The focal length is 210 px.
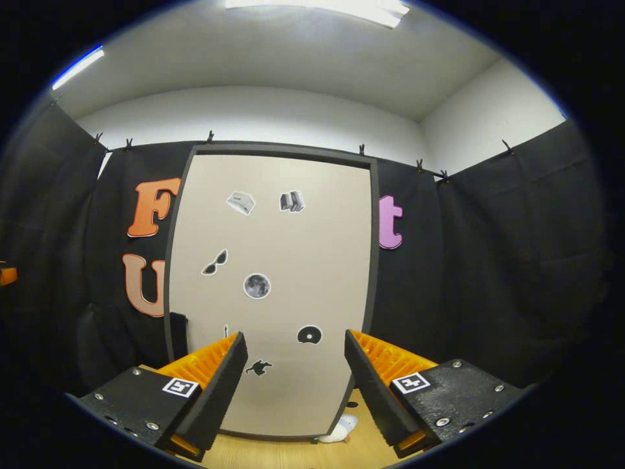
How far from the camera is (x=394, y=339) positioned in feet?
2.734

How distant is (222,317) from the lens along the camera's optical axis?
0.280 metres

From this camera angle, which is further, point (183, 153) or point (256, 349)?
point (183, 153)

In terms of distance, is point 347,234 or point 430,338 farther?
point 430,338

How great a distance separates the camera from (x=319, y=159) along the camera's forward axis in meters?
0.365

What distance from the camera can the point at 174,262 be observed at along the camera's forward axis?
0.924 feet

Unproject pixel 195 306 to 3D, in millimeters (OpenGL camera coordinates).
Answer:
(-183, -130, -275)

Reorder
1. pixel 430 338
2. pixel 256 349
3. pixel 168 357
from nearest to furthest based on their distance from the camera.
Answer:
pixel 256 349, pixel 168 357, pixel 430 338

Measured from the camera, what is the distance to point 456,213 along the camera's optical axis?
1015 millimetres

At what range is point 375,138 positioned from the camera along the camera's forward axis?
1395 millimetres

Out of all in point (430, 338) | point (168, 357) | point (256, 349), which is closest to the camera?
point (256, 349)

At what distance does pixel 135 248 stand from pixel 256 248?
735 mm

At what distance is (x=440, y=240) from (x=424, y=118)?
5.401 feet

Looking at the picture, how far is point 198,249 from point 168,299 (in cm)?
11.4

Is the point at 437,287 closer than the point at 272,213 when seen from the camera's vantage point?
No

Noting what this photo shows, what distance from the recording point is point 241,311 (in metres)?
0.287

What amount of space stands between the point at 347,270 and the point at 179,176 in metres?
0.843

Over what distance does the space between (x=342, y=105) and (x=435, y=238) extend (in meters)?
1.335

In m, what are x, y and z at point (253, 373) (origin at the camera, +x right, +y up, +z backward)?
(-0.093, -0.268, -0.270)

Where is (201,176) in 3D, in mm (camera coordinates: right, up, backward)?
(-189, 115, -311)

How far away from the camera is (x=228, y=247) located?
0.989ft

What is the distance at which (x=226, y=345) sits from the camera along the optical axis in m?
0.113

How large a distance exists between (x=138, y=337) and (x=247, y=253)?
90.9cm
